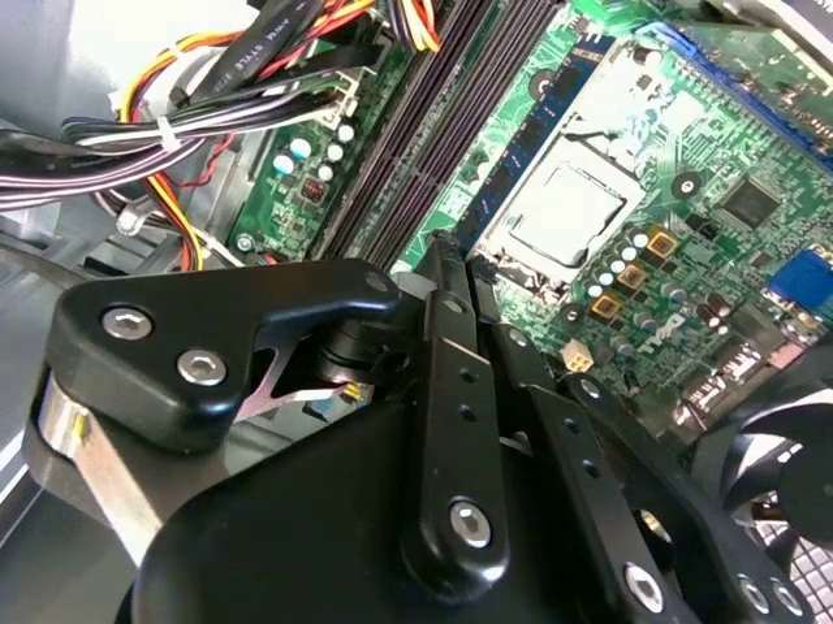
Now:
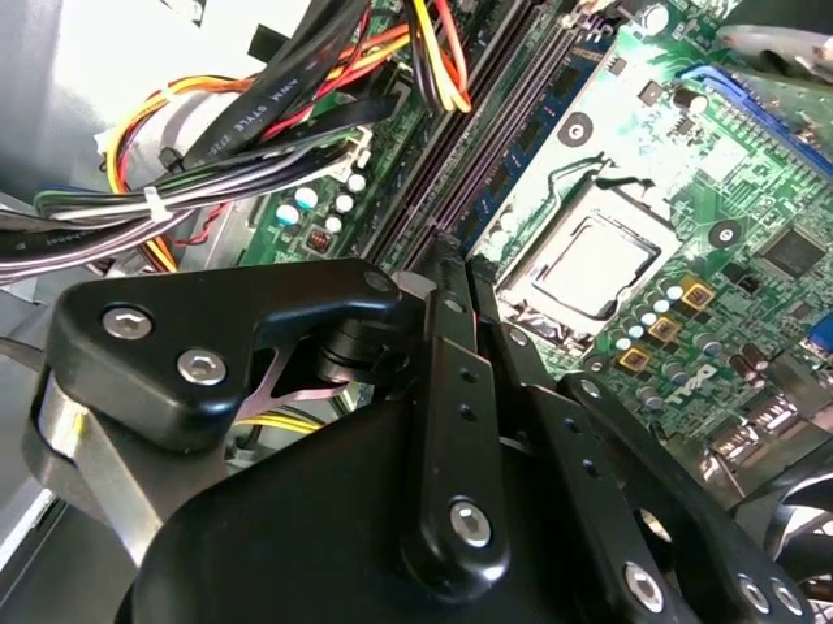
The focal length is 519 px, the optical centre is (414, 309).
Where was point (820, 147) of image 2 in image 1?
[763, 96]
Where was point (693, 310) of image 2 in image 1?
[659, 259]
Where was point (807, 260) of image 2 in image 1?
[763, 211]
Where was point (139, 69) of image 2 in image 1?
[149, 33]
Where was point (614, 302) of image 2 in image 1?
[586, 250]
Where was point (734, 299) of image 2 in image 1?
[698, 249]
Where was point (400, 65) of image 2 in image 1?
[383, 24]
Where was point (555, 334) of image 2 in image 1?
[532, 282]
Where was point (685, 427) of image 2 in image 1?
[657, 376]
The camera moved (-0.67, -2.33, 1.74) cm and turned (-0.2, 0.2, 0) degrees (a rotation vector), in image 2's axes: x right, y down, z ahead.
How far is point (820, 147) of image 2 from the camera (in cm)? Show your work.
In image 1: (763, 96)
Lens distortion: small
Without the rotation = (763, 96) rotated by (0.2, -0.2, 0) degrees = (761, 94)
Shift in x = 761 − 820 = -59 px
Pixels from centre = 761 − 414 = 347 px
Depth = (focal length × move right − pixels from centre × move ahead) ÷ shift = (519 × (-0.67) − 347 × 1.74) ÷ (-59) = (-347.73 − 603.78) ÷ (-59) = -951.51 ÷ (-59) = 16.1 cm
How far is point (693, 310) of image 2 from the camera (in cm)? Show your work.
In image 1: (659, 259)
Lens distortion: small
Without the rotation = (659, 259) rotated by (0.2, -0.2, 0) degrees = (657, 257)
Shift in y = 257 − 310 = -53 px
Pixels from centre = 257 − 309 = -52 px
Depth = (focal length × move down − pixels from centre × move ahead) ÷ shift = (519 × (-2.33) − (-52) × 1.74) ÷ (-53) = (-1209.27 − (-90.48)) ÷ (-53) = -1118.79 ÷ (-53) = 21.1 cm
